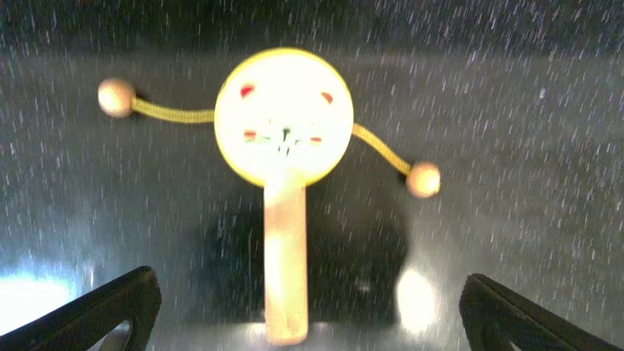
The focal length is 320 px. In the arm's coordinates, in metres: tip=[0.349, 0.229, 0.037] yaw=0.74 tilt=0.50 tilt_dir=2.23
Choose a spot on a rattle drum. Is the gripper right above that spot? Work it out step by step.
Rattle drum: at (284, 121)
Going straight down, the gripper lands at: (309, 264)
Gap right in the picture ~ -0.010 m
Gap up in the picture ~ 0.051 m
Picture right, in the arm's axes = (cos(yaw), sin(yaw)) = (cos(0.74), sin(0.74)) = (0.738, 0.674)
Picture up, in the arm's axes = (-sin(yaw), cos(yaw)) = (-0.674, 0.738)
Move = gap right * picture right + gap up * picture up = -0.010 * (0.738, 0.674) + 0.051 * (-0.674, 0.738) = (-0.042, 0.031) m
Goal = tip + move = (0.349, 0.229) + (-0.042, 0.031) = (0.307, 0.260) m
Length of the move = sqrt((-0.042)**2 + 0.031**2) = 0.052 m
Lined up (within 0.02 m)? 0.052 >= 0.02, so no
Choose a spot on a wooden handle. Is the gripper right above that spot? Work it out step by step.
Wooden handle: at (285, 263)
Going straight down, the gripper lands at: (309, 264)
Gap right in the picture ~ -0.009 m
Gap up in the picture ~ 0.001 m
Picture right, in the arm's axes = (cos(yaw), sin(yaw)) = (cos(0.74), sin(0.74)) = (0.738, 0.674)
Picture up, in the arm's axes = (-sin(yaw), cos(yaw)) = (-0.674, 0.738)
Move = gap right * picture right + gap up * picture up = -0.009 * (0.738, 0.674) + 0.001 * (-0.674, 0.738) = (-0.007, -0.005) m
Goal = tip + move = (0.349, 0.229) + (-0.007, -0.005) = (0.342, 0.224) m
Length of the move = sqrt((-0.007)**2 + (-0.005)**2) = 0.009 m
Lined up (within 0.02 m)? 0.009 < 0.02, so yes
